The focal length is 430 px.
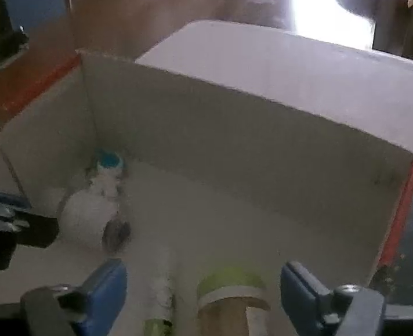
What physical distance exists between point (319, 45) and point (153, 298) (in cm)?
38.9

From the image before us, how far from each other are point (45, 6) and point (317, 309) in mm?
2430

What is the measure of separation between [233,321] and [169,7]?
2374 mm

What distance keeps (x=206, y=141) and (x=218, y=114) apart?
31mm

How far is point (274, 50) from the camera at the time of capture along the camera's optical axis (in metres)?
0.521

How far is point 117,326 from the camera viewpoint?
11.10 inches

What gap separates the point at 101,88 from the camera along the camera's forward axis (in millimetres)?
358

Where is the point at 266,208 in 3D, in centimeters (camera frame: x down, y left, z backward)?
(3.3, -4.8, -34.4)

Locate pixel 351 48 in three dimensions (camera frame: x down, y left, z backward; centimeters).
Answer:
(-15.3, -18.7, -52.1)

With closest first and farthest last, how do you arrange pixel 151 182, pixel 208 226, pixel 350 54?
pixel 208 226 → pixel 151 182 → pixel 350 54

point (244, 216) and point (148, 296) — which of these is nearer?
point (148, 296)

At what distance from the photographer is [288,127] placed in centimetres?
28.2

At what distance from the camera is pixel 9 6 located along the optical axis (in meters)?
1.922

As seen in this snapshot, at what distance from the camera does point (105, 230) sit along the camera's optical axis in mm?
305

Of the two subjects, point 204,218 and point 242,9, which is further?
point 242,9

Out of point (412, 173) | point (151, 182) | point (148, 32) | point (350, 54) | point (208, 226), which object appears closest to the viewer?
point (412, 173)

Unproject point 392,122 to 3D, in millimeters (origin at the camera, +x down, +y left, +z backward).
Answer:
(-48, -193, -419)

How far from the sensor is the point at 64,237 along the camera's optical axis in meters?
0.330

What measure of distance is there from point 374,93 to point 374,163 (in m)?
0.226

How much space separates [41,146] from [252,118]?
6.82 inches

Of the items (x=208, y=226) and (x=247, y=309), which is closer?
(x=247, y=309)

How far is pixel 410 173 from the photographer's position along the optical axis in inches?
9.28

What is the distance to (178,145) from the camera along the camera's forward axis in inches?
13.85
